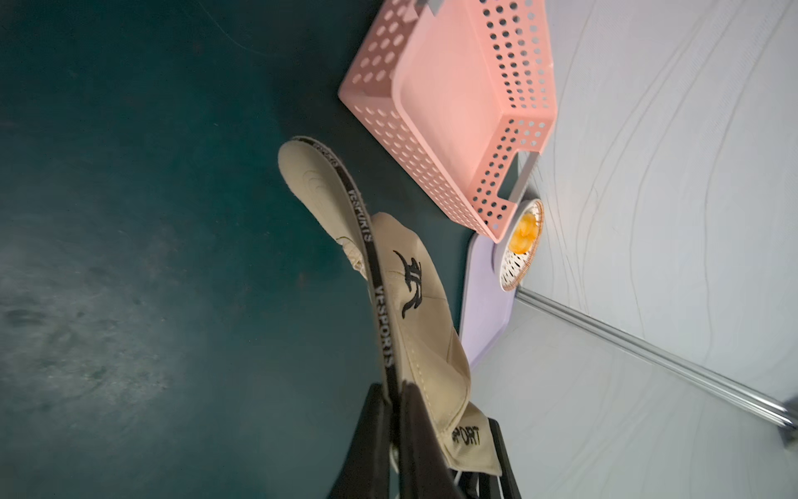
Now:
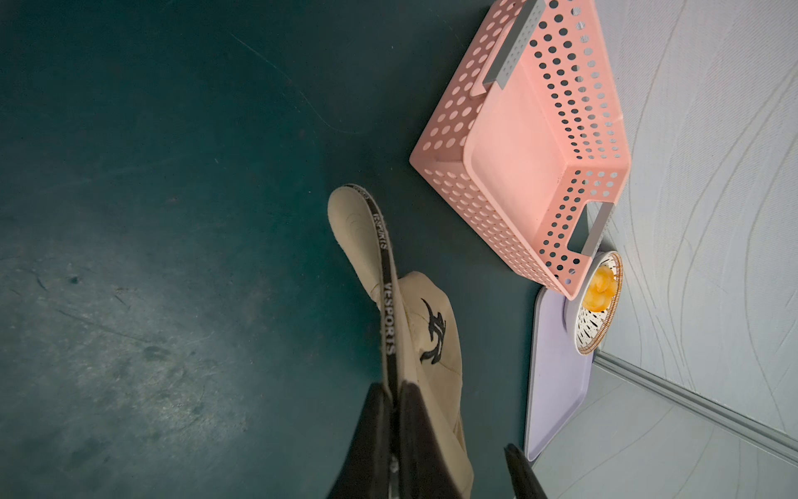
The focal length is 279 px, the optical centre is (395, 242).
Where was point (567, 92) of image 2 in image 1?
[505, 34]
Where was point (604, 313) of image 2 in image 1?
[526, 255]
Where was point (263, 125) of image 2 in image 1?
[138, 30]
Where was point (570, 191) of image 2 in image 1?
[503, 140]
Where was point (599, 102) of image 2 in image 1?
[534, 47]
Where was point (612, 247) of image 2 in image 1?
[536, 195]
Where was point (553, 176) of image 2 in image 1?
[489, 124]
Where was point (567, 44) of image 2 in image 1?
out of view
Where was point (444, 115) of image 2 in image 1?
[375, 44]
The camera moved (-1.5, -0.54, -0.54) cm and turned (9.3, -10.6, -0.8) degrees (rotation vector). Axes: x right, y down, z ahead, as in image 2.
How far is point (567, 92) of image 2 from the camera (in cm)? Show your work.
Same point in image 1: (505, 34)
Lens distortion: small, but non-square pixels can throw off triangulation
Estimated depth ≈ 34.4 cm
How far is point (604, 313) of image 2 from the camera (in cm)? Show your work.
Same point in image 1: (526, 255)
Lens distortion: small
Corrected for the turn = (526, 255) rotated by (-9.3, 10.6, 0.8) degrees = (600, 308)
Shift in y = 308 - 313 = -5 px, too small to triangulate
Estimated depth ≈ 59.8 cm
